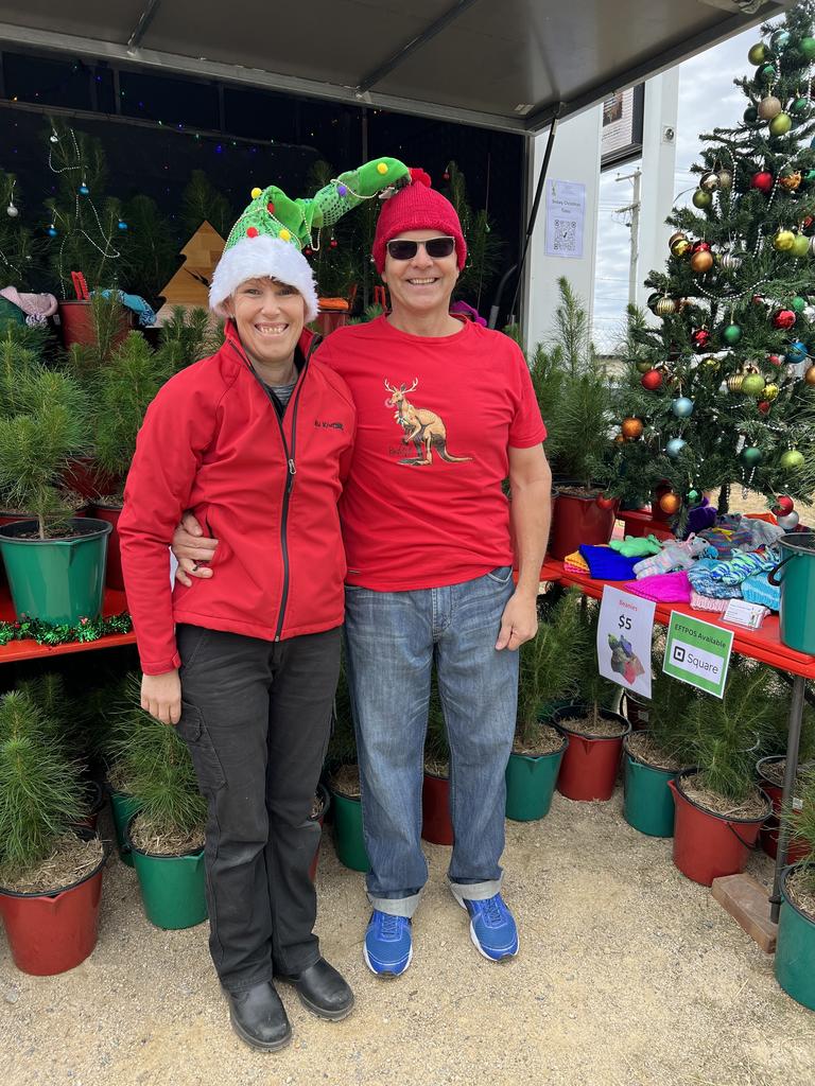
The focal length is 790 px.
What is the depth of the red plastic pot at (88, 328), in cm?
256.1
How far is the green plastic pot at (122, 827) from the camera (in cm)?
222.1
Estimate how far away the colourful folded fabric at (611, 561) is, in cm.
258.2
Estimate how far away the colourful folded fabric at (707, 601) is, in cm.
225.4
